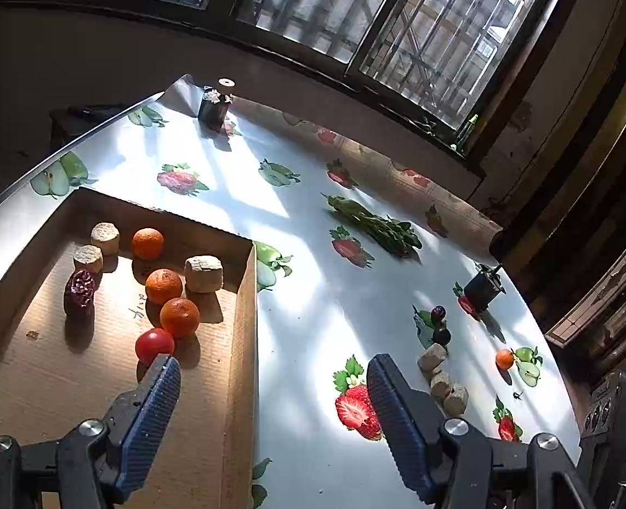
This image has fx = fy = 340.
What depth would a depth sensor at the camera report for the surface at <310, 91>?
1: 4 ft 2: 6 ft 3: 3 ft
1

Estimate depth: the surface at <364, 124>.
1: 8 ft 2: 2 ft 3: 4 ft
3

quick q: the surface at <522, 464> farther from cam than the surface at <444, 118>?
1: Yes 2: No
2

Compute the norm of the vector from the surface at <444, 118> to the surface at <236, 80>.
1: 7 ft 2: 5 ft 3: 3 ft
3

